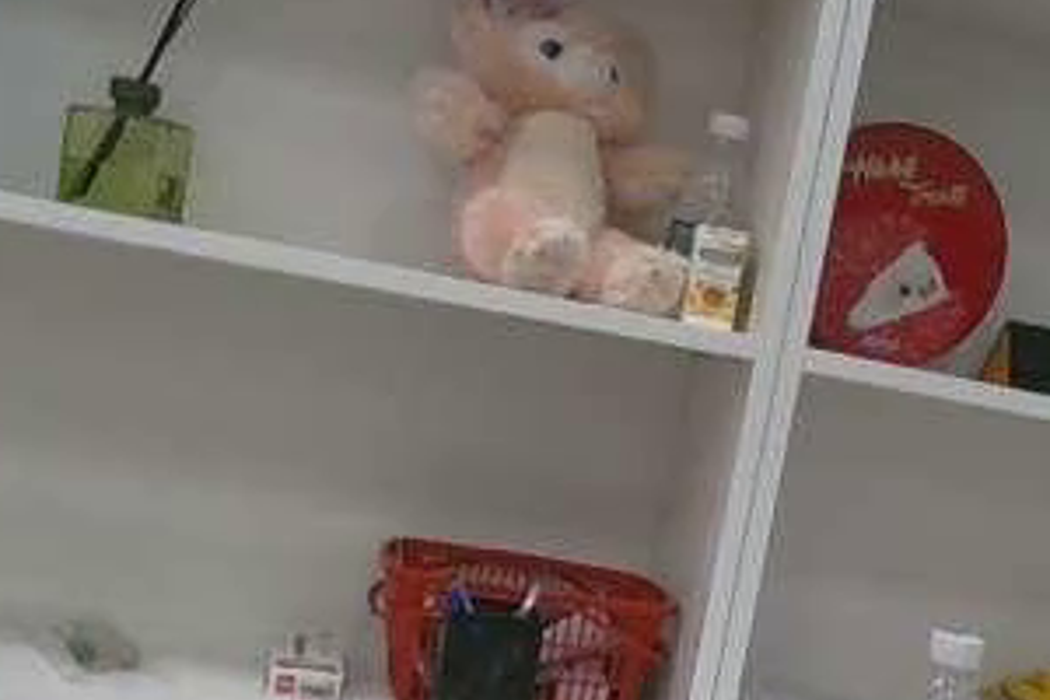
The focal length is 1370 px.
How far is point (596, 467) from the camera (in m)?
1.19
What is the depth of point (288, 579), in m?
1.16
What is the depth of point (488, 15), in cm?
104.3
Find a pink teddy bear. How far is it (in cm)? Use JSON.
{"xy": [540, 106], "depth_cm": 104.2}
